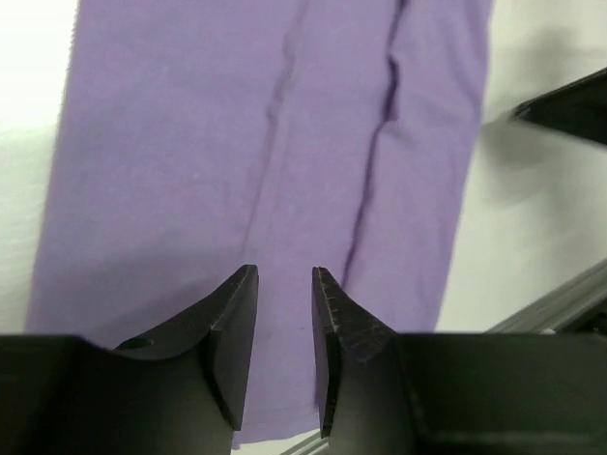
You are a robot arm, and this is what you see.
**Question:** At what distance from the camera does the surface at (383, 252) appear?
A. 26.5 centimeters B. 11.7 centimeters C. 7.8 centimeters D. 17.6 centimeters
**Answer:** A.

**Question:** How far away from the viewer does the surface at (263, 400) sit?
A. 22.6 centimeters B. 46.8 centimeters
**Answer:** A.

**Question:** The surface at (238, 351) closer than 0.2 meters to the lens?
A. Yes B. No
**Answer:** A.

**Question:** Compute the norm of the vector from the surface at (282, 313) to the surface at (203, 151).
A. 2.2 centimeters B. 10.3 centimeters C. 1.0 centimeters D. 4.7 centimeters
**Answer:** B.

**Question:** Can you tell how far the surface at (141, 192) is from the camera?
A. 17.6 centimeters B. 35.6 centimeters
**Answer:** A.

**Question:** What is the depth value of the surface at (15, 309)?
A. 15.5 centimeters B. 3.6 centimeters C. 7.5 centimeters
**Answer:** A.

